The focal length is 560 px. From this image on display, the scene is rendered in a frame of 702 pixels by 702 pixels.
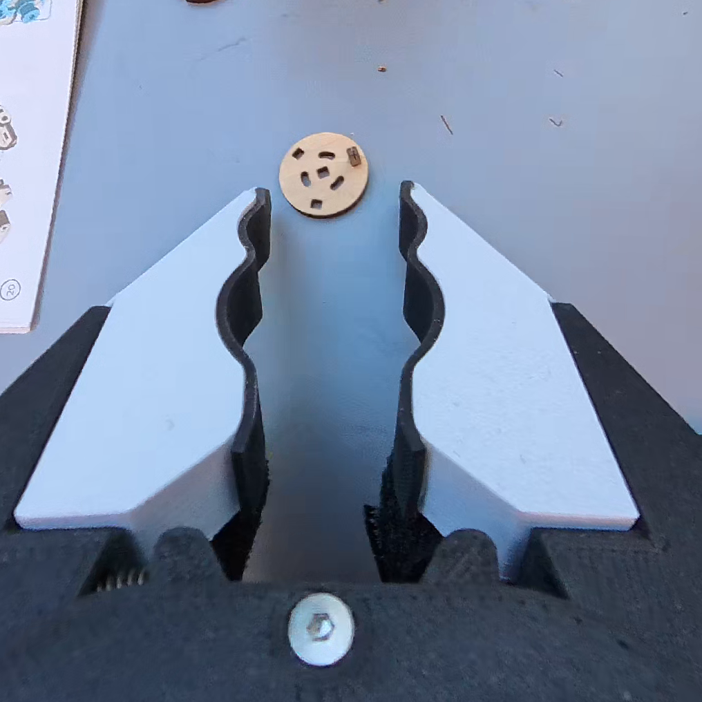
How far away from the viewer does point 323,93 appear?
6.22 inches

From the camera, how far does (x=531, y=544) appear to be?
0.07m

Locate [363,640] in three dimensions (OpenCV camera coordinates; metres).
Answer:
(0.001, 0.024, 0.056)

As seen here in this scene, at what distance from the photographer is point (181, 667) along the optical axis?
54 mm

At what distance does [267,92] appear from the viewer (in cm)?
16.0

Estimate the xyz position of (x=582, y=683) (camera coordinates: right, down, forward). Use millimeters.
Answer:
(19, 27, 54)

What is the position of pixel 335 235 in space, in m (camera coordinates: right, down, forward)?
(-0.005, -0.034, 0.153)

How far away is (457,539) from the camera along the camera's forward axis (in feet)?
0.22

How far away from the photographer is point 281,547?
0.481 feet

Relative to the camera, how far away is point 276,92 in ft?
0.52

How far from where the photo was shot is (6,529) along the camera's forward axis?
0.218 feet

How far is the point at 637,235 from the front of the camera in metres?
0.14
